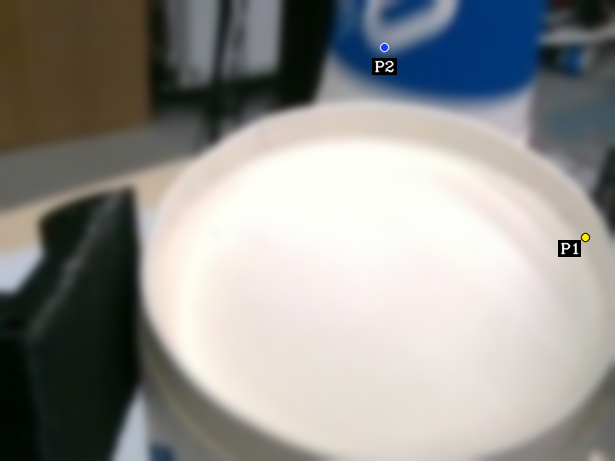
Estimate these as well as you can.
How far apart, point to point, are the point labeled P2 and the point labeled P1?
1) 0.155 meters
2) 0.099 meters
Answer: 1)
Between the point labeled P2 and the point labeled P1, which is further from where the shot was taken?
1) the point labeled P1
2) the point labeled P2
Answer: 2)
